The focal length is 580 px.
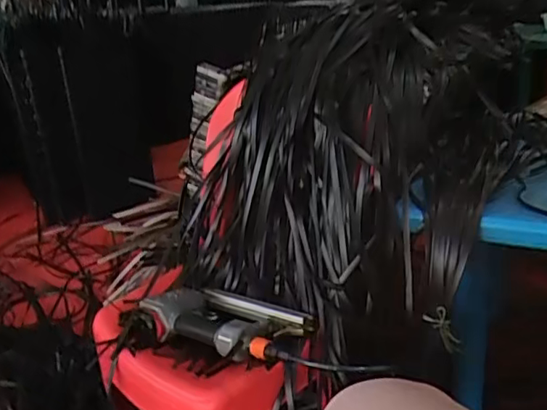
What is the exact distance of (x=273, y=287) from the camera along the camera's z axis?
3.160ft

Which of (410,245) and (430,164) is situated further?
(430,164)

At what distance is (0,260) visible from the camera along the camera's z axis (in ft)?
6.35

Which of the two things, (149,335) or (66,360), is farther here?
(66,360)

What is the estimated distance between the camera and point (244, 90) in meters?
1.05

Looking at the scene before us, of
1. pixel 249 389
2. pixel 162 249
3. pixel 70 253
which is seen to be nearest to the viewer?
pixel 249 389

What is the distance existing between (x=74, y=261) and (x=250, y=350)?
1.26 m

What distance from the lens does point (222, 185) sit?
40.65 inches

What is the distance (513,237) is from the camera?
80.5 centimetres

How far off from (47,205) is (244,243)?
1420mm

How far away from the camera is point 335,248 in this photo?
845 mm

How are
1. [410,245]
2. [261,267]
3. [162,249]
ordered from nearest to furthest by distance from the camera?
[410,245] → [261,267] → [162,249]

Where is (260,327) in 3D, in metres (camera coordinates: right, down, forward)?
(-0.020, 0.184, 0.869)

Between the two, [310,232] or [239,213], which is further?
[239,213]

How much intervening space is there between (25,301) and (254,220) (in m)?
0.95

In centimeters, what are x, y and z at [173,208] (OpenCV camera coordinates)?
(-20.4, 0.7, 118.1)

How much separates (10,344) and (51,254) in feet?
2.04

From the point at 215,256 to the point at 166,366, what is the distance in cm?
26.3

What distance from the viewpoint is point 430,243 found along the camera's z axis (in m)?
0.87

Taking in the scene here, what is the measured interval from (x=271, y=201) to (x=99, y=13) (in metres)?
2.00

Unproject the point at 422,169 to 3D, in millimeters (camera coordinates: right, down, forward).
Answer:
(246, -58, 956)

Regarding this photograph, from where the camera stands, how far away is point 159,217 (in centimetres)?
120.0

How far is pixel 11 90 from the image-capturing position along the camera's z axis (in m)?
2.08
